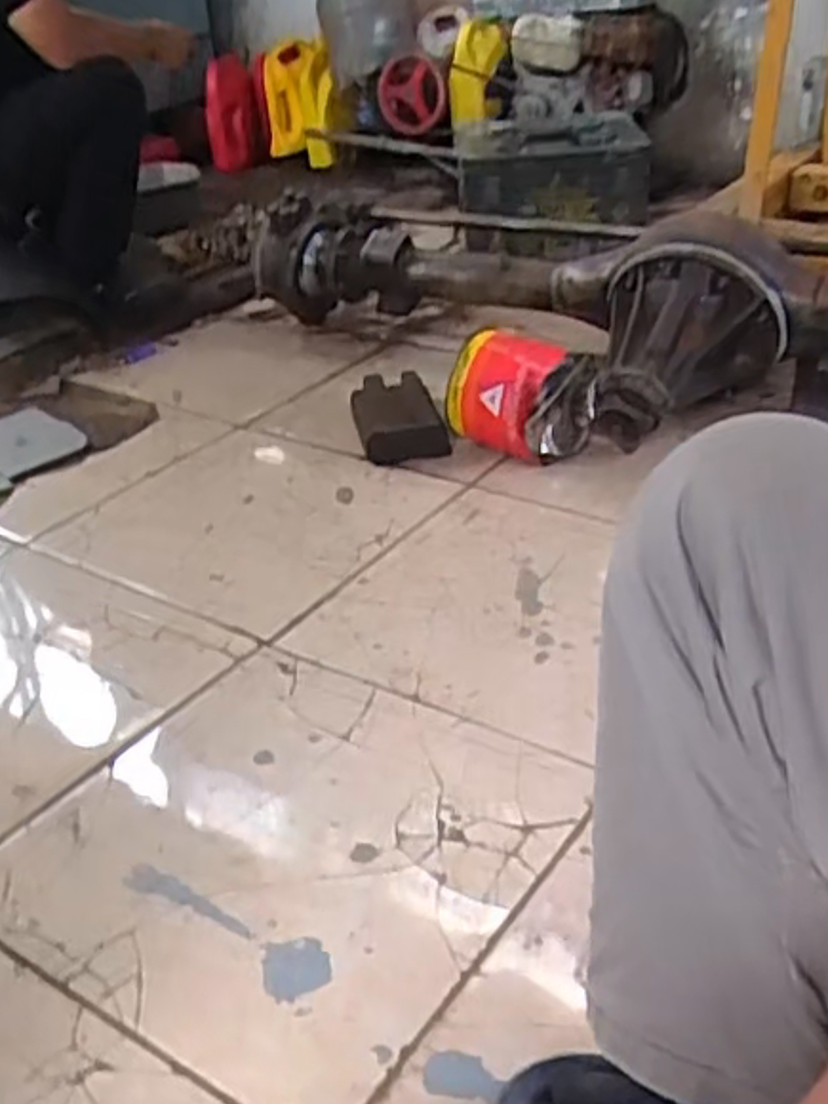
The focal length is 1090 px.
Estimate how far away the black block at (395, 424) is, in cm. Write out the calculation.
Edge pixels: (352, 419), (444, 419)
True size ~ 13.4 cm
Size in the image = 444 - 352 = 92 px
Depth = focal length * true size / size in the image = 1090 * 13.4 / 92 = 158.8 cm
